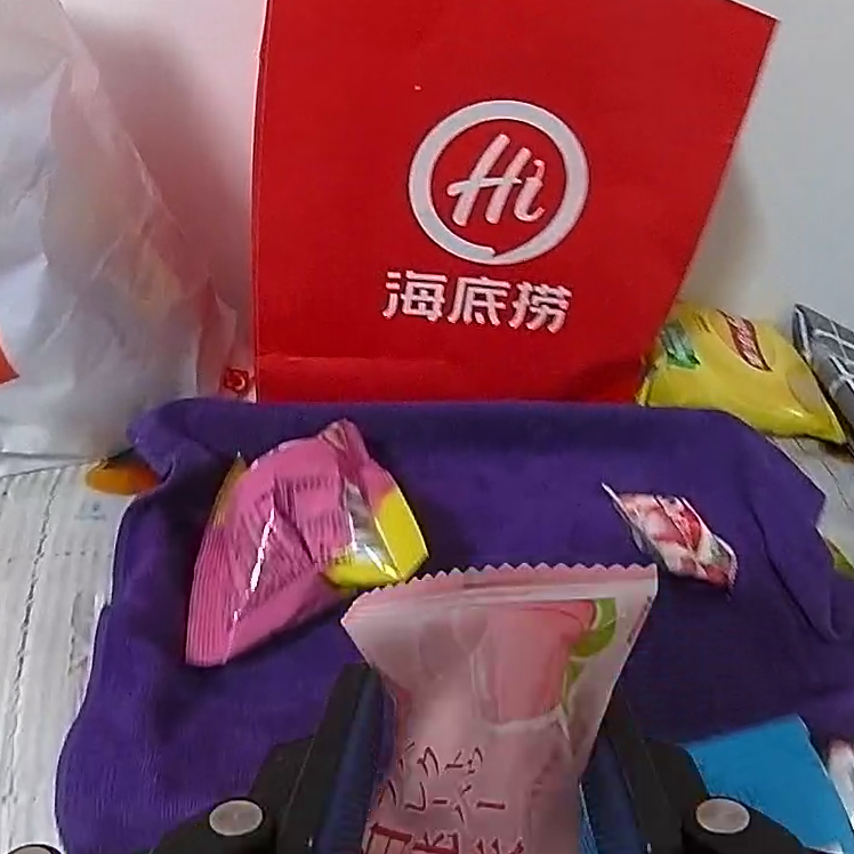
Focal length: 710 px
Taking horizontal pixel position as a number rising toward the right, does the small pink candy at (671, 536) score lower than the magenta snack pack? no
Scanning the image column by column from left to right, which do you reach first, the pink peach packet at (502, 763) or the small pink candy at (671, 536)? the pink peach packet
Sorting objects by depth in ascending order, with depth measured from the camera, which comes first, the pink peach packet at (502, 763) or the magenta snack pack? the pink peach packet
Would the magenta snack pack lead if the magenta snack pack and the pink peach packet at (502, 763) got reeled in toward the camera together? no
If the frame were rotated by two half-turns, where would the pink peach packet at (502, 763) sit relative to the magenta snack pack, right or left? right
